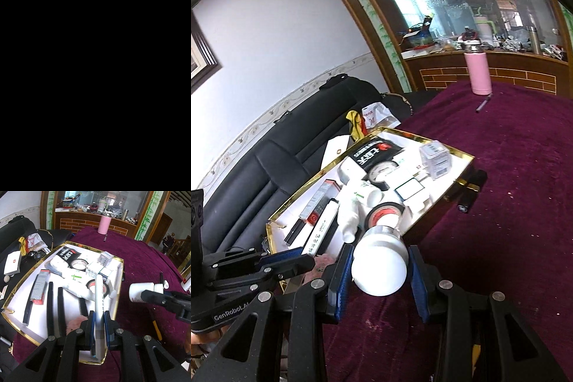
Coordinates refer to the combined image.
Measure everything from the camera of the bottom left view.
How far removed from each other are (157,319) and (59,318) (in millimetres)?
283

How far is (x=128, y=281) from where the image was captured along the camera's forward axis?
302 mm

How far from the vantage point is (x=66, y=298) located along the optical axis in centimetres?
20.9

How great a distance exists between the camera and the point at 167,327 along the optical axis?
208 mm

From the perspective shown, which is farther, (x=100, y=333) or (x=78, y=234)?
(x=78, y=234)

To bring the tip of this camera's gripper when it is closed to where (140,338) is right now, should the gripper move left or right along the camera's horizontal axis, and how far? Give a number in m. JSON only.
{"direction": "right", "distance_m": 0.035}

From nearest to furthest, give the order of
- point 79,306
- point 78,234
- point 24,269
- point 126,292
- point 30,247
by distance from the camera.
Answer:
point 79,306 → point 126,292 → point 78,234 → point 24,269 → point 30,247

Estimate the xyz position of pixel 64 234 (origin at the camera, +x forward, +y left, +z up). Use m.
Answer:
(0.982, 0.413, 0.681)

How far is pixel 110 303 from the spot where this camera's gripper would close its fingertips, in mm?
99

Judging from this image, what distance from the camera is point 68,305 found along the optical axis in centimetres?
19.8

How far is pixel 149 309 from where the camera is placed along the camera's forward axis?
0.24 meters

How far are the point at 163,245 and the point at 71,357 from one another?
5.41m

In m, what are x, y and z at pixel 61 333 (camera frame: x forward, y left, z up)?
(0.150, 0.067, -0.091)

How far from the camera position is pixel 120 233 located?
1096mm

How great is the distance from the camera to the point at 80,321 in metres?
0.15

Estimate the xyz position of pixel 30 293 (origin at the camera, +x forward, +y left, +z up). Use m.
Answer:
(0.179, 0.159, -0.014)

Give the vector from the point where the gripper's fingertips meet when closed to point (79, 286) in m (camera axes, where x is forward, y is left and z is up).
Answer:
(0.075, 0.041, 0.039)

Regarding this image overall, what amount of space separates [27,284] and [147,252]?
2.370ft

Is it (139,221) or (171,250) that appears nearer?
(139,221)

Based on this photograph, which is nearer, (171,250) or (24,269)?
(24,269)

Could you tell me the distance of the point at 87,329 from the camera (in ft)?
0.26

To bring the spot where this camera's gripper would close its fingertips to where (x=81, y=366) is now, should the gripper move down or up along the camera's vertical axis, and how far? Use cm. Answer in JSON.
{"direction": "down", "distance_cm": 11.4}

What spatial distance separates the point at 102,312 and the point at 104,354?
0.200 ft

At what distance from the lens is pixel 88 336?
72 mm

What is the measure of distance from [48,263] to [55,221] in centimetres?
129.3

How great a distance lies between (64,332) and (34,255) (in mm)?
941

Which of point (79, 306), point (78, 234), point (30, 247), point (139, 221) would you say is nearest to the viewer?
point (79, 306)
